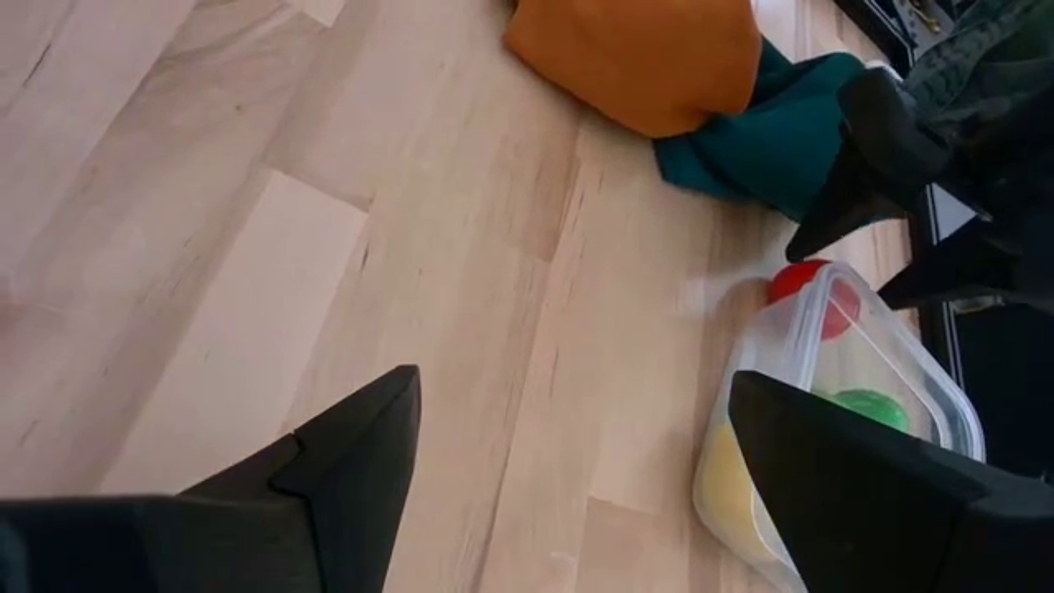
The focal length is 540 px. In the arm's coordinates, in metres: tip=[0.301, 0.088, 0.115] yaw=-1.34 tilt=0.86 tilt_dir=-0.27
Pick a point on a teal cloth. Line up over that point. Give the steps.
Teal cloth: at (760, 155)
Where the gripper would land: (394, 449)
Offset right in the image: about 0.206 m
Offset up in the image: about 0.189 m
Image right, in the arm's axes = (cos(yaw), sin(yaw)) = (cos(-1.34), sin(-1.34)) = (0.229, -0.973)
Image up, in the arm's axes = (-sin(yaw), cos(yaw)) = (0.973, 0.229)
Move = offset right * image right + offset up * image up = 0.206 * (0.229, -0.973) + 0.189 * (0.973, 0.229) = (0.231, -0.157) m
Target = tip + move = (0.301, 0.088) + (0.231, -0.157) = (0.532, -0.069) m
Distance to move = sqrt(0.231^2 + (-0.157)^2) = 0.279 m
Lined up to begin with (within 0.02 m)? 0.279 >= 0.02, so no
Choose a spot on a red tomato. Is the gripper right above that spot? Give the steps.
Red tomato: at (847, 303)
Where the gripper would land: (394, 449)
Offset right in the image: about 0.243 m
Offset up in the image: about 0.091 m
Image right, in the arm's axes = (cos(yaw), sin(yaw)) = (cos(-1.34), sin(-1.34)) = (0.229, -0.973)
Image up, in the arm's axes = (-sin(yaw), cos(yaw)) = (0.973, 0.229)
Move = offset right * image right + offset up * image up = 0.243 * (0.229, -0.973) + 0.091 * (0.973, 0.229) = (0.144, -0.216) m
Target = tip + move = (0.301, 0.088) + (0.144, -0.216) = (0.445, -0.128) m
Distance to move = sqrt(0.144^2 + (-0.216)^2) = 0.260 m
Lined up (within 0.02 m)? 0.260 >= 0.02, so no
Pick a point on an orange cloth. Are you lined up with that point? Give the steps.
Orange cloth: at (652, 58)
Where the gripper would land: (394, 449)
Offset right in the image: about 0.107 m
Offset up in the image: about 0.207 m
Image right, in the arm's axes = (cos(yaw), sin(yaw)) = (cos(-1.34), sin(-1.34)) = (0.229, -0.973)
Image up, in the arm's axes = (-sin(yaw), cos(yaw)) = (0.973, 0.229)
Move = offset right * image right + offset up * image up = 0.107 * (0.229, -0.973) + 0.207 * (0.973, 0.229) = (0.226, -0.057) m
Target = tip + move = (0.301, 0.088) + (0.226, -0.057) = (0.527, 0.031) m
Distance to move = sqrt(0.226^2 + (-0.057)^2) = 0.233 m
Lined up (within 0.02 m)? 0.233 >= 0.02, so no
